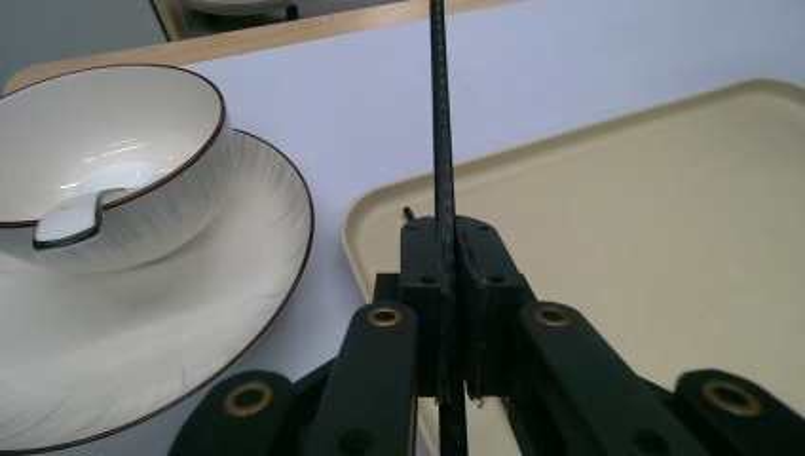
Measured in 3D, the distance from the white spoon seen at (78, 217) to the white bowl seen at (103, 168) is one hundred fourteen millimetres.
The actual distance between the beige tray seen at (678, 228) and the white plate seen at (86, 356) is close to three hundred fourteen millimetres.
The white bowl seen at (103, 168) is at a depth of two hundred twenty-one millimetres.
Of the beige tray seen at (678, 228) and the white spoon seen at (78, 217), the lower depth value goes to the white spoon.
